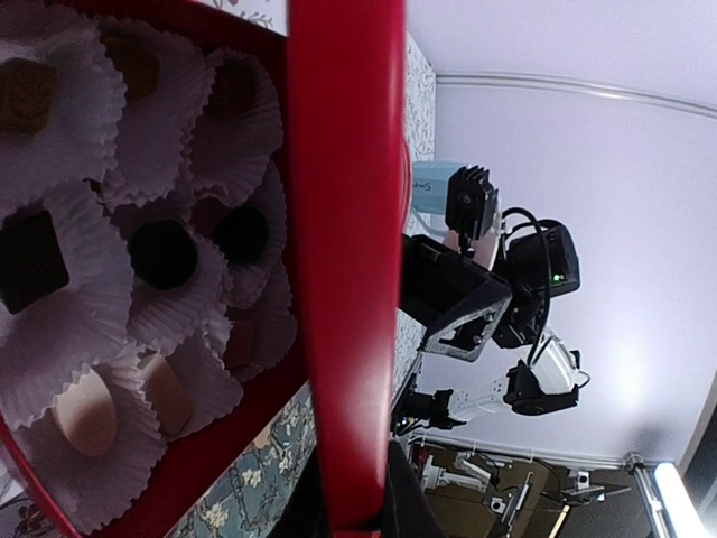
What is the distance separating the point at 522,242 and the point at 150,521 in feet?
1.174

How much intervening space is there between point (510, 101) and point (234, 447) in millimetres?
954

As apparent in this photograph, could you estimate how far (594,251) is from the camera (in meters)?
0.838

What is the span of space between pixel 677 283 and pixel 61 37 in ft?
3.880

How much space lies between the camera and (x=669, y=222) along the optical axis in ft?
2.468

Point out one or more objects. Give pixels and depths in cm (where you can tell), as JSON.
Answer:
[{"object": "red lid", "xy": [342, 224], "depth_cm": 4.2}, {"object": "chocolate", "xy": [163, 252]}]

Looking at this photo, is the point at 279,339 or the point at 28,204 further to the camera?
the point at 279,339

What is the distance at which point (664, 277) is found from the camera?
777 millimetres

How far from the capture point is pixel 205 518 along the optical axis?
0.659 ft

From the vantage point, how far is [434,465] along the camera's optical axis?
157.6 centimetres

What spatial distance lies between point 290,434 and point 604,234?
88.2 centimetres

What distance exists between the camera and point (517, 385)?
1.932ft

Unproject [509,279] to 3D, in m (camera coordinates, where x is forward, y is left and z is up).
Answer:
(0.352, -0.150, -0.016)

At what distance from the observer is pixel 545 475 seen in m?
0.954

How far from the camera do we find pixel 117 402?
0.138 metres

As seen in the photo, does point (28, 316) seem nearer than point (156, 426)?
Yes

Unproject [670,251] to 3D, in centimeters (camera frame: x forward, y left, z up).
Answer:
(76.3, -82.2, 3.1)
